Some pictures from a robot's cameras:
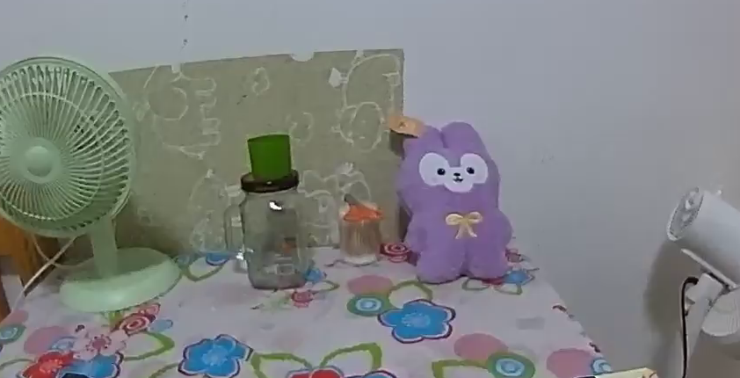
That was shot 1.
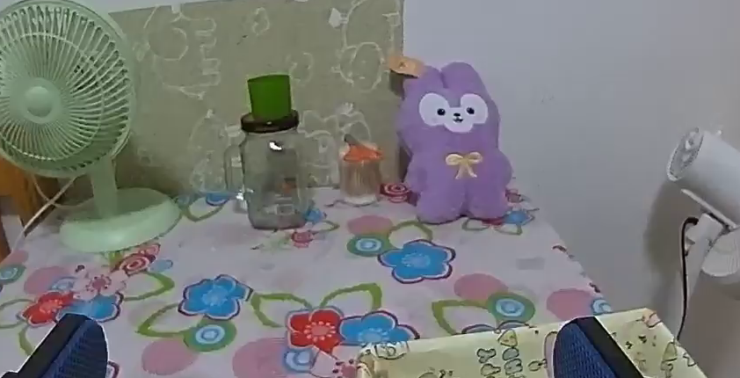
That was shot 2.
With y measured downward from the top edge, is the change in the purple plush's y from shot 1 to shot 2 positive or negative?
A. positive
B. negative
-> B
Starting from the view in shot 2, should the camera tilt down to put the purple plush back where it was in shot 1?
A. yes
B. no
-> B
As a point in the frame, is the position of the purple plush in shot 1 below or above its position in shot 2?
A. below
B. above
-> A
